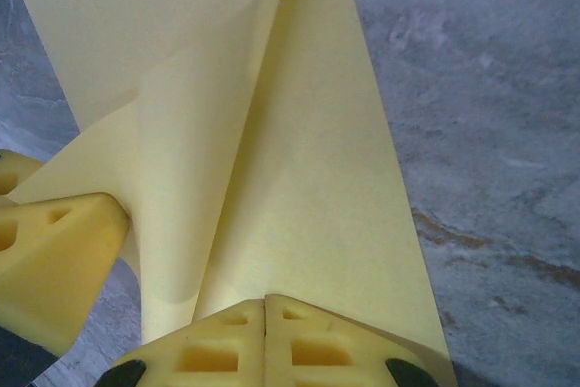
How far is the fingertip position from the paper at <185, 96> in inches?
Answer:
~2.2 inches
